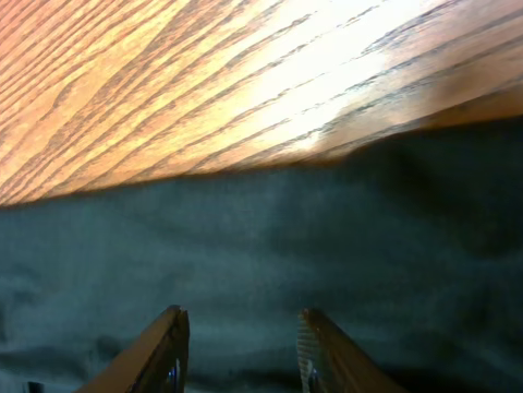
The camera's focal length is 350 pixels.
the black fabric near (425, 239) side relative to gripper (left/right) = Right.
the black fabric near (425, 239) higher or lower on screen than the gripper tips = Higher.
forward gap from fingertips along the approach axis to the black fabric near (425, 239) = 45 mm.
